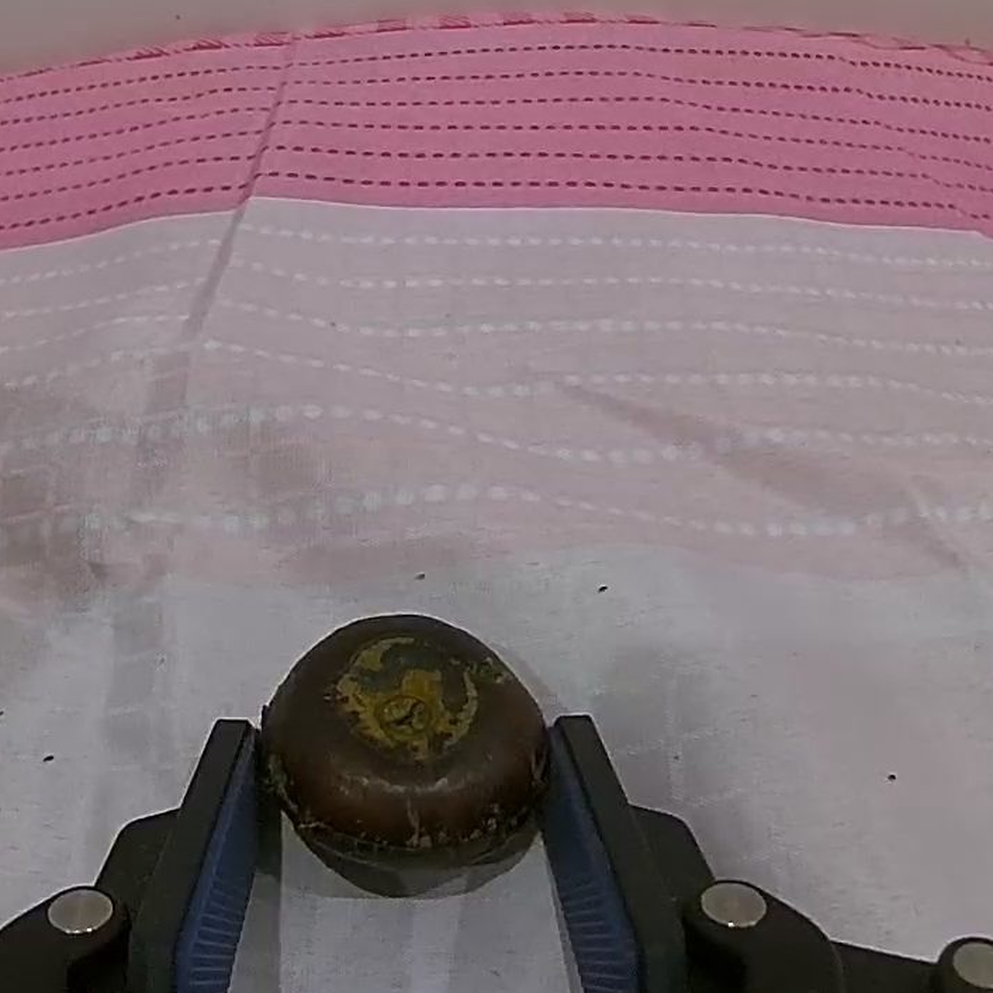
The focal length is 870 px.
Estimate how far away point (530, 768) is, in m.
0.107
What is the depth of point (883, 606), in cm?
13.5
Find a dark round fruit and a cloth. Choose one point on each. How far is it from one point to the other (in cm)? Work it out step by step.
Dark round fruit: pixel (398, 734), depth ≈ 10.5 cm
Cloth: pixel (882, 429), depth ≈ 16.3 cm
Offset across the image ≈ 11.3 cm
Depth offset = 16.3 − 10.5 = 5.8 cm
Total distance = √(offset across the image² + depth offset²) = √(11.3² + 5.8²) = 12.7 cm
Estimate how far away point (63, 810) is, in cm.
12.1
